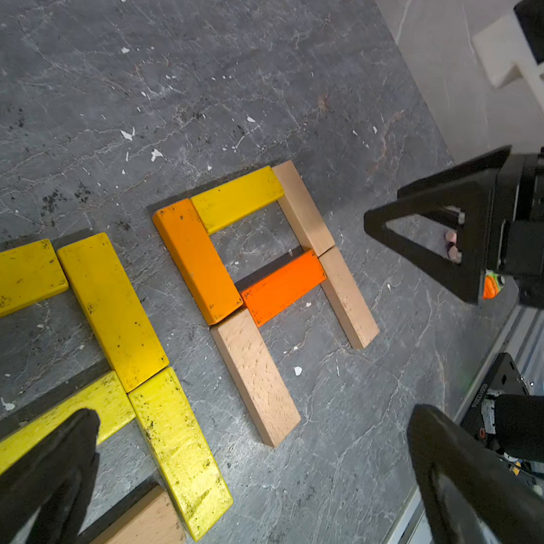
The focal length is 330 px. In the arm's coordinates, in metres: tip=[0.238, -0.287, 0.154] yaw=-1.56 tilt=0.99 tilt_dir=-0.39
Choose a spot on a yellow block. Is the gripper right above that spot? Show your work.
Yellow block: pixel (167, 420)
Going straight down, the gripper lands at: (148, 415)
Error right in the image ≈ 0.011 m
Error up in the image ≈ -0.002 m
Image right, in the arm's axes = (cos(yaw), sin(yaw)) = (cos(-1.56), sin(-1.56)) = (0.011, -1.000)
Image up, in the arm's axes = (-sin(yaw), cos(yaw)) = (1.000, 0.011)
Move = error right · image right + error up · image up = 0.011 · (0.011, -1.000) + (-0.002) · (1.000, 0.011) = (-0.002, -0.011) m
New position = tip + move = (0.238, -0.287) + (-0.002, -0.011) = (0.236, -0.298) m
Distance to move = √((-0.002)² + (-0.011)²) = 0.011 m
Lined up (within 0.02 m)? 0.011 < 0.02, so yes
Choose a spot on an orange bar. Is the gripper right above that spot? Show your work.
Orange bar: pixel (277, 291)
Going straight down, the gripper lands at: (148, 415)
Error right in the image ≈ 0.093 m
Error up in the image ≈ 0.084 m
Image right, in the arm's axes = (cos(yaw), sin(yaw)) = (cos(-1.56), sin(-1.56)) = (0.011, -1.000)
Image up, in the arm's axes = (-sin(yaw), cos(yaw)) = (1.000, 0.011)
Move = error right · image right + error up · image up = 0.093 · (0.011, -1.000) + 0.084 · (1.000, 0.011) = (0.085, -0.092) m
New position = tip + move = (0.238, -0.287) + (0.085, -0.092) = (0.323, -0.379) m
Distance to move = √(0.085² + (-0.092)²) = 0.125 m
Lined up (within 0.02 m)? 0.125 ≥ 0.02, so no
